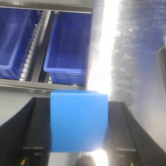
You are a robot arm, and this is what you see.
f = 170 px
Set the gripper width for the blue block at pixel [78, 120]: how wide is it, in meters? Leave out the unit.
0.033

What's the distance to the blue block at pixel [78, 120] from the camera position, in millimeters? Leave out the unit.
100

